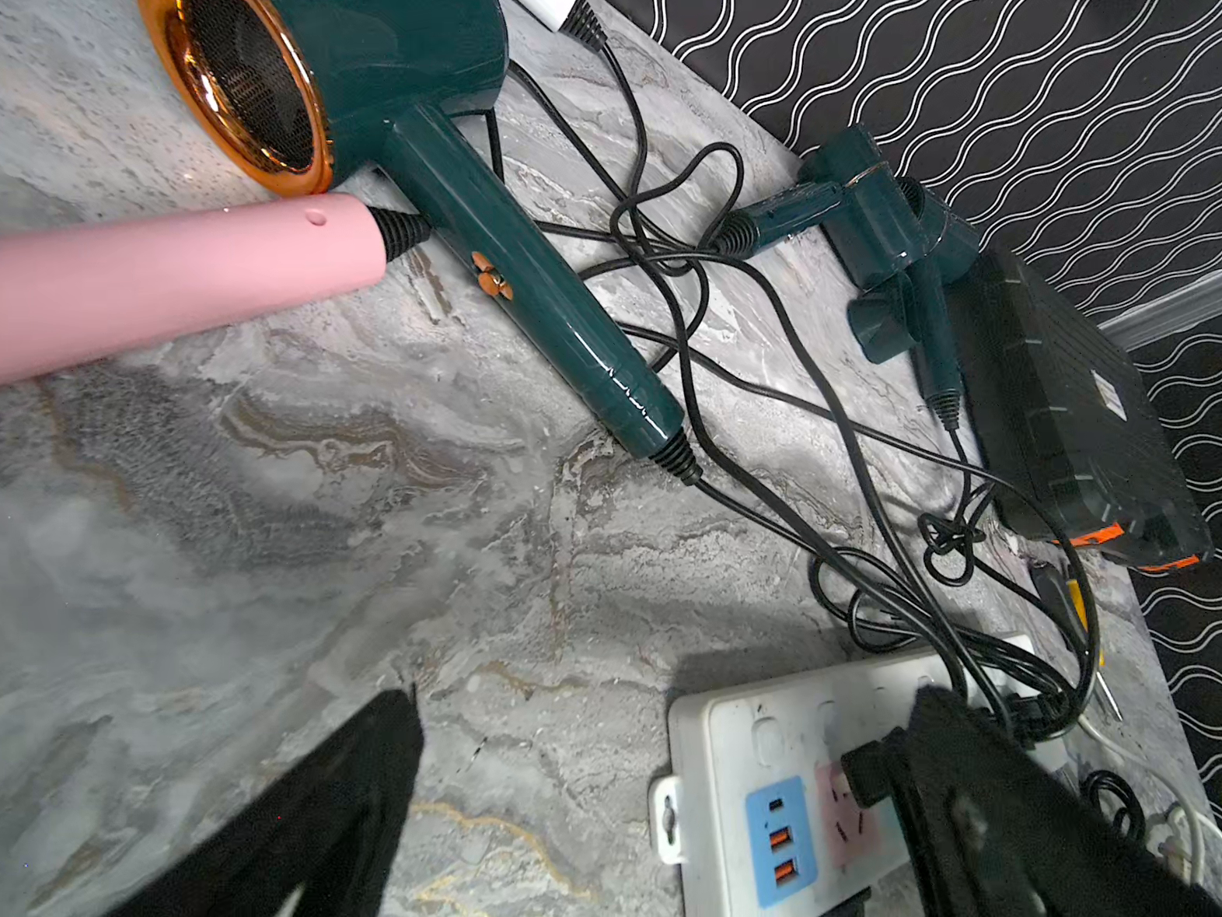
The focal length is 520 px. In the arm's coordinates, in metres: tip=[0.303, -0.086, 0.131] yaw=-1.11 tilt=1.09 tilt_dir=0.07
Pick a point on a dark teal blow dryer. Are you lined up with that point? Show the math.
Dark teal blow dryer: at (324, 78)
Spot straight below the gripper: (466, 722)
Offset right in the picture ≈ -0.096 m
Offset up in the picture ≈ 0.180 m
Picture right, in the arm's axes = (cos(yaw), sin(yaw)) = (cos(-1.11), sin(-1.11)) = (0.445, -0.896)
Picture up, in the arm's axes = (-sin(yaw), cos(yaw)) = (0.896, 0.445)
Move = offset right × picture right + offset up × picture up = -0.096 × (0.445, -0.896) + 0.180 × (0.896, 0.445) = (0.119, 0.166) m
Goal = tip + move = (0.303, -0.086) + (0.119, 0.166) = (0.422, 0.080) m
Length of the move = √(0.119² + 0.166²) = 0.204 m
Lined up (within 0.02 m)? 0.204 ≥ 0.02, so no
